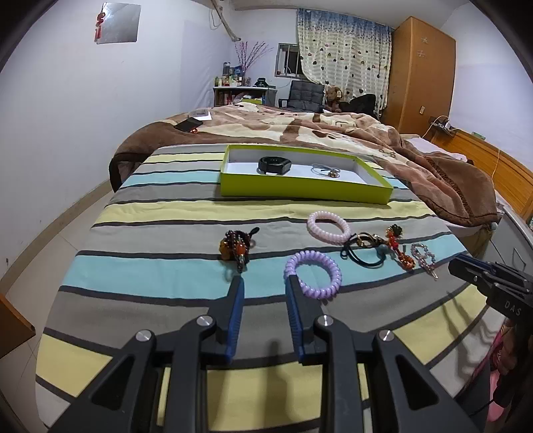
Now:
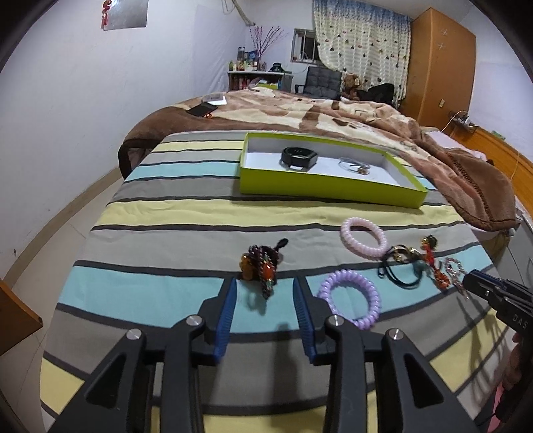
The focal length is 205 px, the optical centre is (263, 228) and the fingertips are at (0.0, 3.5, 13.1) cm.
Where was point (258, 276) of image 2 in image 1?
[234, 257]
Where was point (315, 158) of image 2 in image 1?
[289, 165]
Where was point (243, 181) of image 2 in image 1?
[223, 186]
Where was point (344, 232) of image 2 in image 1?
[309, 223]
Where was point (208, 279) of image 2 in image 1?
[193, 260]
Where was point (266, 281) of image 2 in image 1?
[239, 256]
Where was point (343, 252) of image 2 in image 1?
[309, 239]
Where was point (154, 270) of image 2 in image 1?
[148, 255]
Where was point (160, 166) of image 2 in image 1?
[151, 175]
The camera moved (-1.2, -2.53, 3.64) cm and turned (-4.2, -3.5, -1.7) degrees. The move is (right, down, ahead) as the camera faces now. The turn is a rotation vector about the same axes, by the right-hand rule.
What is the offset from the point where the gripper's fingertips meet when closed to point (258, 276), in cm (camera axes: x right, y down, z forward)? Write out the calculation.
Match in image 1: (234, 257)
Lens distortion: small
Without the rotation = (234, 257) rotated by (4.2, 3.5, 1.7) degrees = (246, 241)
Shift in y = 241 - 276 = -35 px
Pixels from centre = 241 - 228 = 13 px
Depth = (focal length · move down - pixels from centre · move ahead) / shift = (205 · (-2.53) - 13 · 3.64) / (-35) = (-518.65 - 47.32) / (-35) = -565.97 / (-35) = 16.2 cm
Right of the camera = (x - centre x) · depth / focal length = (258 - 263) · 16.2 / 205 = -0.4 cm
Down from the camera = (y - centre y) · depth / focal length = (276 - 228) · 16.2 / 205 = 3.8 cm
From the fingertips = (right, down, depth) - fingertips = (-0.4, 3.8, 16.2) - (0.0, 3.5, 13.1) = (-0.4, 0.3, 3.1) cm
Between the fingers? no
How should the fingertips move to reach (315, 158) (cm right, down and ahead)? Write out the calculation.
Match in image 1: (289, 165)
Lens distortion: too large to triangulate
Estimated depth ≈ 30.9 cm
Right of the camera ≈ 8.4 cm
Down from the camera ≈ -11.3 cm
From the fingertips = (right, down, depth) - fingertips = (8.4, -11.3, 30.9) - (0.0, 3.5, 13.1) = (8.4, -14.8, 17.8) cm
Between the fingers? no
